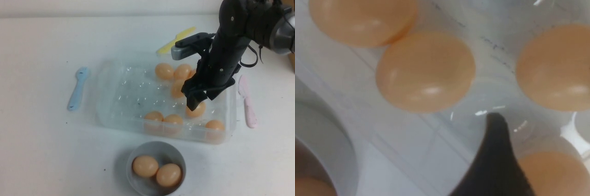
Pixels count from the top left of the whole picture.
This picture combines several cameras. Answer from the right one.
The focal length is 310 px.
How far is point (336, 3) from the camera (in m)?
0.156
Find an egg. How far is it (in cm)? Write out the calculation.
Position in the image: (554, 175)
Endpoints: (524, 173), (588, 173)
Span in the image = 588 - 524 = 64 px
Actual span ≈ 3.8 cm
Depth = focal length · actual span / span in the image = 310 · 3.8 / 64 = 18.4 cm
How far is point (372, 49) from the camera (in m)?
0.198
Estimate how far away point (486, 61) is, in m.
0.189
